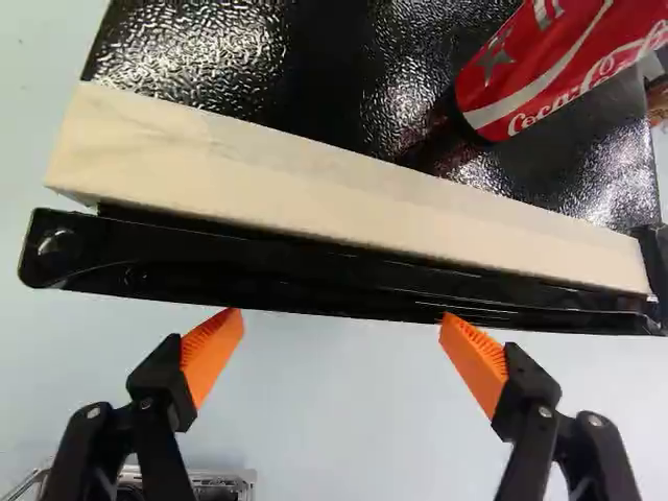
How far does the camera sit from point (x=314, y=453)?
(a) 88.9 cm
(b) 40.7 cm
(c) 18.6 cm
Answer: a
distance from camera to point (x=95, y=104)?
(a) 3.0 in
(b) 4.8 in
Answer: b
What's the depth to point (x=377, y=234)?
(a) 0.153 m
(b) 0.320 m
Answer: a
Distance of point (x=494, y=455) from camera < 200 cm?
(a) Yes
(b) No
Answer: a
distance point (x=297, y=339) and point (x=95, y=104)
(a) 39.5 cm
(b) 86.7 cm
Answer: b
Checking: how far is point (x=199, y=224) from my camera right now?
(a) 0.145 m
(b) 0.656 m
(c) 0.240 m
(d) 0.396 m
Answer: a
